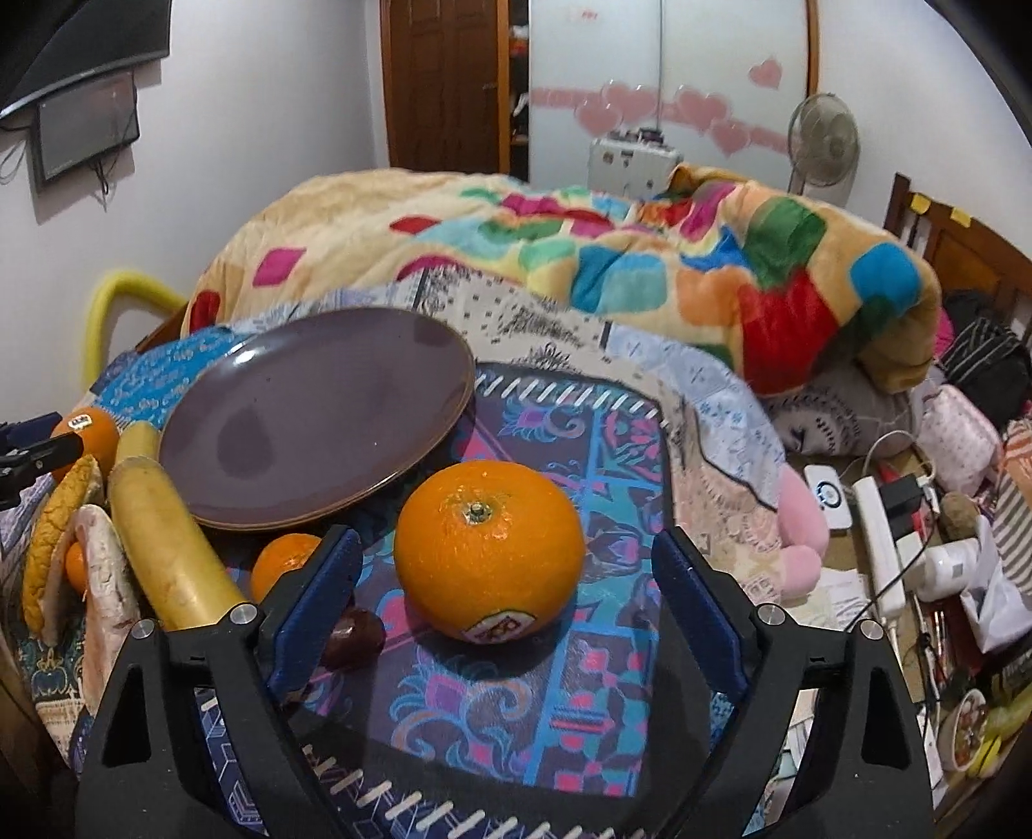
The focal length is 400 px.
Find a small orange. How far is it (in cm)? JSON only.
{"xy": [489, 540], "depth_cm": 10.6}
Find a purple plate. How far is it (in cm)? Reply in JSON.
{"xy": [320, 409], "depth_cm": 21.3}
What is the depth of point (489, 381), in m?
0.227
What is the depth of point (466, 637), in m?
0.106
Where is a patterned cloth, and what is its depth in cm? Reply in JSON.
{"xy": [772, 281], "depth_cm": 43.0}
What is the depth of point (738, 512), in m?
0.331
